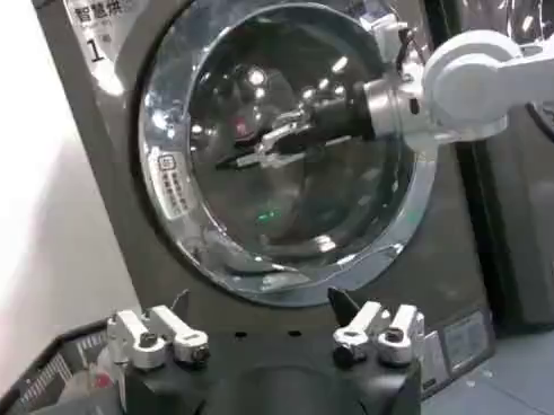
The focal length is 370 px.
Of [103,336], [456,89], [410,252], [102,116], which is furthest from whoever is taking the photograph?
[103,336]

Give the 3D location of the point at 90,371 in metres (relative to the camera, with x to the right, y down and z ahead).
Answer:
(-0.534, 0.471, 1.014)

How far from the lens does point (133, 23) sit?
545 mm

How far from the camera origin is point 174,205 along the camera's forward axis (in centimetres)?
55.7

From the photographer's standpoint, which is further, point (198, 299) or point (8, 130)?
point (8, 130)

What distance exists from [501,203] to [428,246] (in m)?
0.208

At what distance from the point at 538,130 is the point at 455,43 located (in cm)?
58.7

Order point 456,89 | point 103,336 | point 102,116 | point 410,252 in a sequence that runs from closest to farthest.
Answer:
1. point 456,89
2. point 102,116
3. point 410,252
4. point 103,336

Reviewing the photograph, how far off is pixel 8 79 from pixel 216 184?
988 millimetres

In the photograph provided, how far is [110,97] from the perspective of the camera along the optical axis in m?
0.542

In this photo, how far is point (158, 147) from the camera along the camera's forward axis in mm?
542

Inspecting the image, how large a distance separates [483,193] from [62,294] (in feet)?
4.110

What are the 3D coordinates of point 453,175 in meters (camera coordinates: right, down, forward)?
(0.353, -0.065, 0.782)

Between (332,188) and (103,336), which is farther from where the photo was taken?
(103,336)

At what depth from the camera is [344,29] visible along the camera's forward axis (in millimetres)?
637

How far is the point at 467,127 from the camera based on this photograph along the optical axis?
15.90 inches

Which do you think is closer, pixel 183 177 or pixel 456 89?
pixel 456 89

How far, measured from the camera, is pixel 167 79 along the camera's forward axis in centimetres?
54.3

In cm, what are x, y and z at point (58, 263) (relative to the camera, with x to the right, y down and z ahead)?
(-73.3, 18.7, 118.2)

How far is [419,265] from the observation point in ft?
2.471

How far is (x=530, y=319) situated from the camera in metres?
0.867

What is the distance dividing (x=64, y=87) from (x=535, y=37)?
2.982 feet

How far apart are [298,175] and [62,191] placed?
0.910 meters
